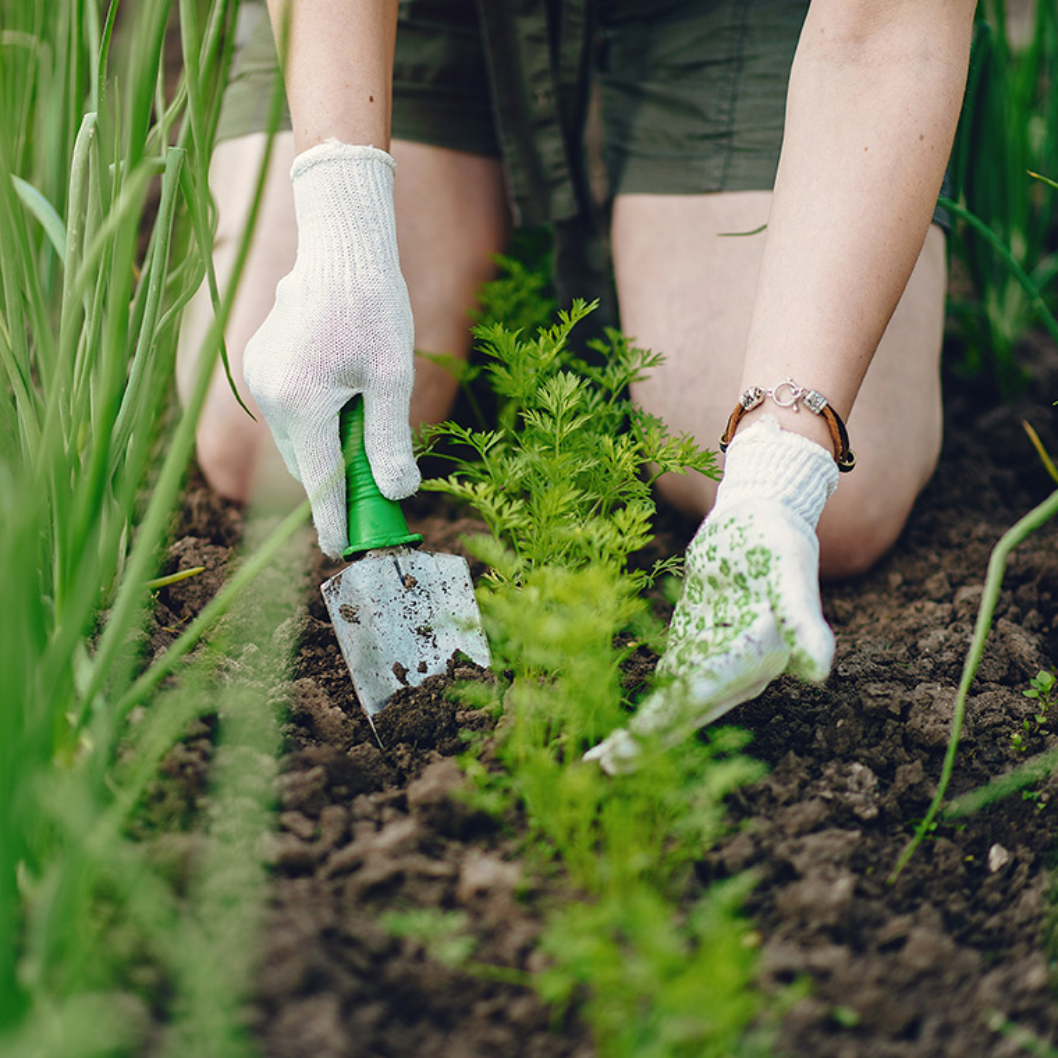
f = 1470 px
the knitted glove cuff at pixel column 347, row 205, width Approximately 5.1 cm
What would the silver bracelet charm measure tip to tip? Approximately 4.1 cm
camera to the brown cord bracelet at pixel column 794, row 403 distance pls Approximately 70.5 cm
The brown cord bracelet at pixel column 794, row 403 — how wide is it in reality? Approximately 5.6 cm
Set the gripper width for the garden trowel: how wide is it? Approximately 7.0 cm
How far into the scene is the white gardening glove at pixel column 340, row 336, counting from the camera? Approximately 73.6 cm
